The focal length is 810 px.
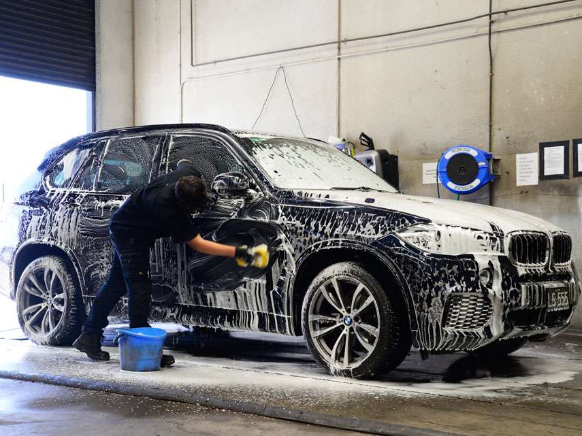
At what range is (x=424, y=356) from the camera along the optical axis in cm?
528

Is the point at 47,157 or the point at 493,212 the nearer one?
the point at 493,212

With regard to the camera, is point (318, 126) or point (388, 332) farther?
point (318, 126)

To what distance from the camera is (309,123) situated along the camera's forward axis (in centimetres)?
1100

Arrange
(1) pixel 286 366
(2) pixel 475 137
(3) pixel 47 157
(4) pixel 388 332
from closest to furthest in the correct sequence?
(4) pixel 388 332, (1) pixel 286 366, (3) pixel 47 157, (2) pixel 475 137

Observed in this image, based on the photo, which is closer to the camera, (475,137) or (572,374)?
(572,374)

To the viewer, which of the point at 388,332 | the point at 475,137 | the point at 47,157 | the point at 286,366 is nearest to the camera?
the point at 388,332

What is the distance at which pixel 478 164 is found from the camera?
8964mm

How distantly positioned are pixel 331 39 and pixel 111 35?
417 cm

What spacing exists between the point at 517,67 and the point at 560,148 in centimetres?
108

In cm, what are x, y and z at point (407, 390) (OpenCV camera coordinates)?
(73, 107, 506)

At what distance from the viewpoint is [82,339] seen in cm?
620

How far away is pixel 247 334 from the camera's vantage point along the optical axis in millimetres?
8374

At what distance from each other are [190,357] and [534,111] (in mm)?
4842

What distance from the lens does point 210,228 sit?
19.6 ft

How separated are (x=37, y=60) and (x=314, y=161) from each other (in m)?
7.32

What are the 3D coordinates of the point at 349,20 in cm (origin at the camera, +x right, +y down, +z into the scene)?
(77, -259, 1064)

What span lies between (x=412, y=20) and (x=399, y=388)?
6107 millimetres

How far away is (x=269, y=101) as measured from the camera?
11.4 m

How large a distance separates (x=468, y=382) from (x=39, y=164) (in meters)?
4.35

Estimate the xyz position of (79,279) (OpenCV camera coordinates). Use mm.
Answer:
(-1766, 511, 6760)

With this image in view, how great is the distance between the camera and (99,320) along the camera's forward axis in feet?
20.4

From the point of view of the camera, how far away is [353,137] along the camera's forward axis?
10.5m
